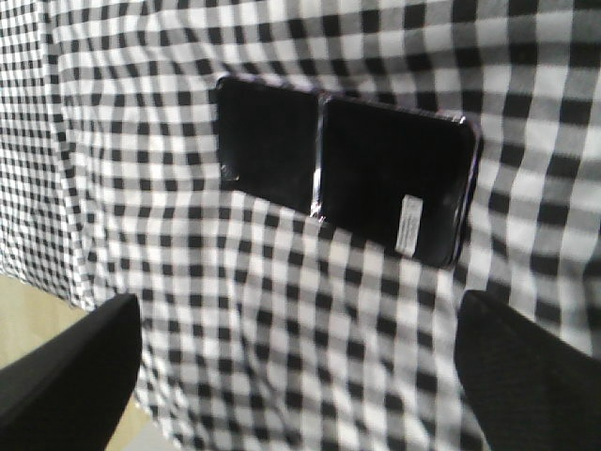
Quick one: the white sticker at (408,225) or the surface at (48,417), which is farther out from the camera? white sticker at (408,225)
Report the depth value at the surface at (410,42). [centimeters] 19.5
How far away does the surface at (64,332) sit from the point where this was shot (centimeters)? 9.2
